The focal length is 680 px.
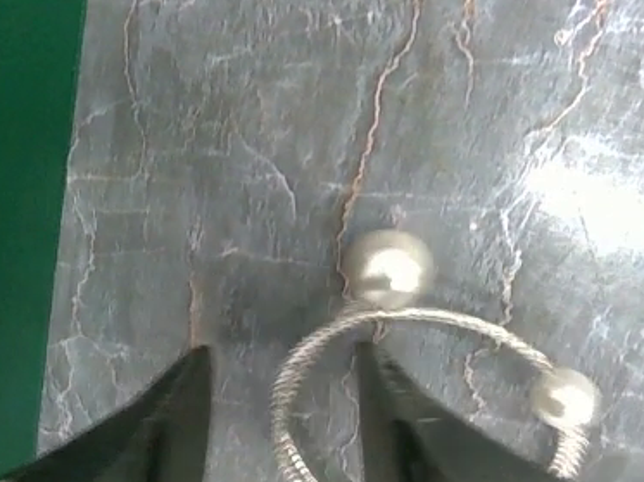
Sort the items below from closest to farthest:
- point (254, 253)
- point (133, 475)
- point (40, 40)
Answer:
1. point (133, 475)
2. point (40, 40)
3. point (254, 253)

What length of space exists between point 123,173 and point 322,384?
0.213ft

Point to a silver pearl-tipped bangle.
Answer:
(285,431)

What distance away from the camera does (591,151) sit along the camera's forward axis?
0.127 m

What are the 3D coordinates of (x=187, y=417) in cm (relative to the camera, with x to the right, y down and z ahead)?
(-2.2, 2.8, 10.7)

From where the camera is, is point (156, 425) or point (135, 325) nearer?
point (156, 425)

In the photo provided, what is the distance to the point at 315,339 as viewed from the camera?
0.151 meters

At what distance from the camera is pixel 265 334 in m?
0.153

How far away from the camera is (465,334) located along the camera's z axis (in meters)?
0.145

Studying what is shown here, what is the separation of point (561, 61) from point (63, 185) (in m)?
0.104

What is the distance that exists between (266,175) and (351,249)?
0.076ft

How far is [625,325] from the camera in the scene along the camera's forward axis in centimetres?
13.8

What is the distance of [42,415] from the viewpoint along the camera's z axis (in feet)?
0.569

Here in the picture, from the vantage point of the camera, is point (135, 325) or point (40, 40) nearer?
point (40, 40)

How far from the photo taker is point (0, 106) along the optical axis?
0.377 ft

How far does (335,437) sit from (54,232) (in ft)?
0.266

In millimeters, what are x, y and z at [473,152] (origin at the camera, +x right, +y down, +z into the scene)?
(29, -17, 131)

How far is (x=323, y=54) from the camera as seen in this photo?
12.9 centimetres
